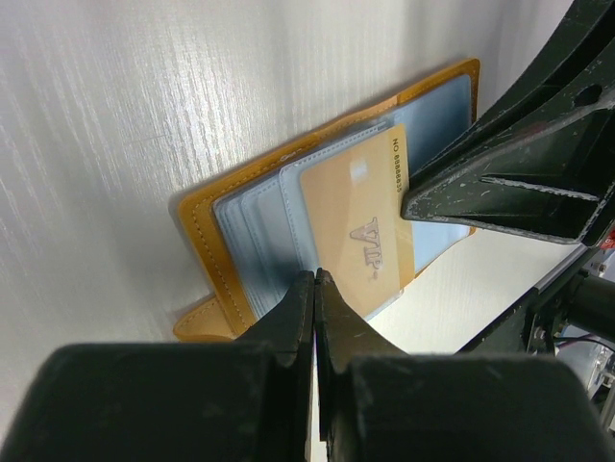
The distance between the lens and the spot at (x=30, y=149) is 9.1 centimetres.
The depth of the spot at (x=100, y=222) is 10.6 centimetres.
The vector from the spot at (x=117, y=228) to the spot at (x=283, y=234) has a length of 5.5 centimetres.
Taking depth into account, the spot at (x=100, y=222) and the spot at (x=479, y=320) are 29.4 centimetres apart.
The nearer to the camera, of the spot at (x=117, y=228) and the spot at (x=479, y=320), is the spot at (x=117, y=228).
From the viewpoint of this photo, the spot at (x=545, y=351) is 41.1 centimetres away.
